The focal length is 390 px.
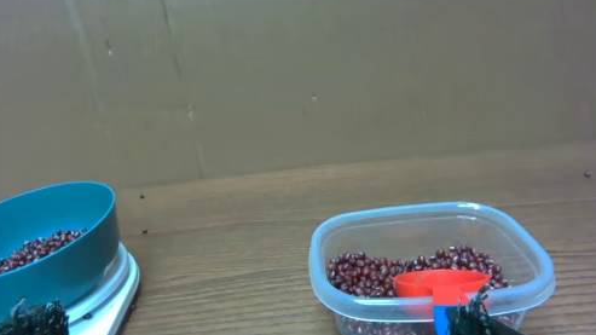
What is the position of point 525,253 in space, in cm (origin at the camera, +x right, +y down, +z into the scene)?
(16.0, 6.1, 29.1)

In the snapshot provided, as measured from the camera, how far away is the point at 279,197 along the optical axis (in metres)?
0.546

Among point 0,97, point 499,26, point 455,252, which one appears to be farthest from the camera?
point 0,97

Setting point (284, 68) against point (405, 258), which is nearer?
point (405, 258)

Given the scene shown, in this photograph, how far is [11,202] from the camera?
1.273 feet

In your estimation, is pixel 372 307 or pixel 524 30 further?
pixel 524 30

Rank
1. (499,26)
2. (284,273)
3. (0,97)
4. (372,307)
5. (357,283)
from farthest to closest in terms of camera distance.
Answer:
(0,97) → (499,26) → (284,273) → (357,283) → (372,307)

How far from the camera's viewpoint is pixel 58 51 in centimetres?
55.7

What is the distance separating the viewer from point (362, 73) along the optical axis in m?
0.572

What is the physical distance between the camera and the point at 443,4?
0.536 metres

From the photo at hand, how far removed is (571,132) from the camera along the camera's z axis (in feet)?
1.988

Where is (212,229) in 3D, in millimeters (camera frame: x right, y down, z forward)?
(-110, 79, 489)

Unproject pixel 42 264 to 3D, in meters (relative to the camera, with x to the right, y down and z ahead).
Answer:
(-0.194, 0.074, 0.277)

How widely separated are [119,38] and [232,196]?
283 millimetres

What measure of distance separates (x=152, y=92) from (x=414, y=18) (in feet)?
1.262

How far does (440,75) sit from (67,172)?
2.011ft

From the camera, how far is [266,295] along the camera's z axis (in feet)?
1.205

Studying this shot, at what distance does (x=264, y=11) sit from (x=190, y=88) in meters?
0.154

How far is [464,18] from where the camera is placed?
1.782 feet

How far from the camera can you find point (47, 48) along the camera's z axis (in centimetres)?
55.5

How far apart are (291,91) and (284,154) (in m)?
0.100

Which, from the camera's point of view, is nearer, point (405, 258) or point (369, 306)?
point (369, 306)

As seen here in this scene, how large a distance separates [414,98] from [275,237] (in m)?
0.294
